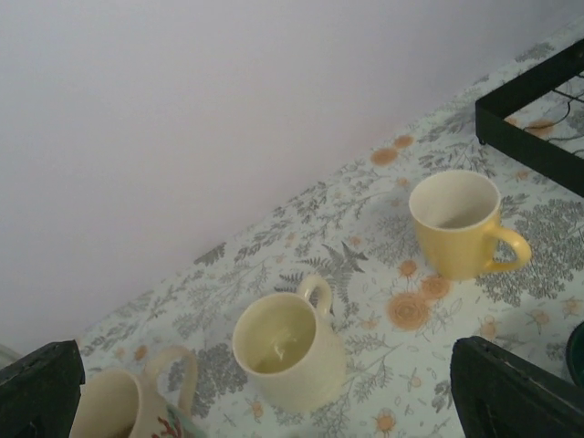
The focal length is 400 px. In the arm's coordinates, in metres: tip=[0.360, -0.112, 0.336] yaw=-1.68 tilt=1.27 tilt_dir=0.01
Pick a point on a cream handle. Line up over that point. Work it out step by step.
Cream handle: at (175, 351)
Going straight down, the gripper lands: below the picture
Error right in the picture ≈ -0.186 m
Error up in the picture ≈ 0.149 m
Picture right, in the arm's axes = (cos(yaw), sin(yaw)) = (cos(-1.68), sin(-1.68)) = (-0.109, -0.994)
Picture up, in the arm's axes = (-sin(yaw), cos(yaw)) = (0.994, -0.109)
Move = error right × picture right + error up × picture up = -0.186 × (-0.109, -0.994) + 0.149 × (0.994, -0.109) = (0.168, 0.169) m
Target = tip + move = (0.360, -0.112) + (0.168, 0.169) = (0.528, 0.057) m
Distance to move = √(0.168² + 0.169²) = 0.238 m
Lined up to begin with (within 0.02 m)? 0.238 ≥ 0.02, so no
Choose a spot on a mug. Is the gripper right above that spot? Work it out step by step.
Mug: at (454, 203)
Going straight down, the gripper lands: below the picture
Error right in the picture ≈ 0.118 m
Error up in the picture ≈ 0.270 m
Picture right, in the arm's axes = (cos(yaw), sin(yaw)) = (cos(-1.68), sin(-1.68)) = (-0.109, -0.994)
Picture up, in the arm's axes = (-sin(yaw), cos(yaw)) = (0.994, -0.109)
Move = error right × picture right + error up × picture up = 0.118 × (-0.109, -0.994) + 0.270 × (0.994, -0.109) = (0.256, -0.147) m
Target = tip + move = (0.360, -0.112) + (0.256, -0.147) = (0.616, -0.259) m
Distance to move = √(0.256² + (-0.147)²) = 0.295 m
Lined up (within 0.02 m)? 0.295 ≥ 0.02, so no
